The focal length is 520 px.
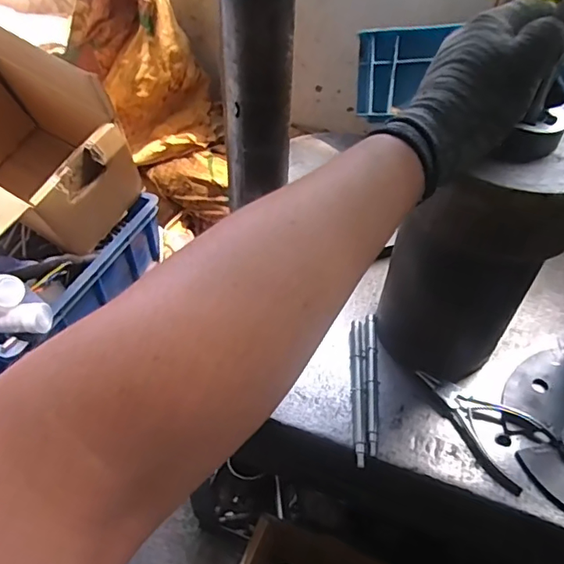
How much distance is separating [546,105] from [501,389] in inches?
11.42

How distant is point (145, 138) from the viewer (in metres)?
1.133

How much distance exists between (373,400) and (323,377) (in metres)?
0.057

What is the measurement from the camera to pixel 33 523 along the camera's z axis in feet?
0.526

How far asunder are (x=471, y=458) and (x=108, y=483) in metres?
0.404

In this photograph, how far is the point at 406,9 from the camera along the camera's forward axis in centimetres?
97.0

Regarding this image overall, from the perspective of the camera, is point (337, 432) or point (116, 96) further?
point (116, 96)

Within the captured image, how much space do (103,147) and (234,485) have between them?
1.952ft

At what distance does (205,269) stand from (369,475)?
69.4cm

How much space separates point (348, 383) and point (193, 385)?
36.9 cm

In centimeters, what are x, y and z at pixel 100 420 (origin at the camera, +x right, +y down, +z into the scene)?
(-6.2, 4.7, 17.5)

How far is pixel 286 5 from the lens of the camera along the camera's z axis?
0.409 m

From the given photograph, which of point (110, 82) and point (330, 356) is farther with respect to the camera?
point (110, 82)

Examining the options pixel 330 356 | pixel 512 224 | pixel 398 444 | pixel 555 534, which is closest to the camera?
pixel 512 224

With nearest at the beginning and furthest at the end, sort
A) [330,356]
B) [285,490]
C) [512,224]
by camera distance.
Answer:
1. [512,224]
2. [330,356]
3. [285,490]

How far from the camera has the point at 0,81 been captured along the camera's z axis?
0.965 meters

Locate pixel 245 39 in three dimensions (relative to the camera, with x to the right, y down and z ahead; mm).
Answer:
(-30, -200, 424)

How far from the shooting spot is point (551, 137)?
374 millimetres

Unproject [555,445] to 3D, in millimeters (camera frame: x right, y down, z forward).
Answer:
(261, 157, 493)

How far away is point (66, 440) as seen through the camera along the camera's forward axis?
0.170 meters

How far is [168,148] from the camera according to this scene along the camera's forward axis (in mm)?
1122

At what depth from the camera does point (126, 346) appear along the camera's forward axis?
0.614 feet

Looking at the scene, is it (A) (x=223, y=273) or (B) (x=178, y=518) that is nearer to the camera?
(A) (x=223, y=273)
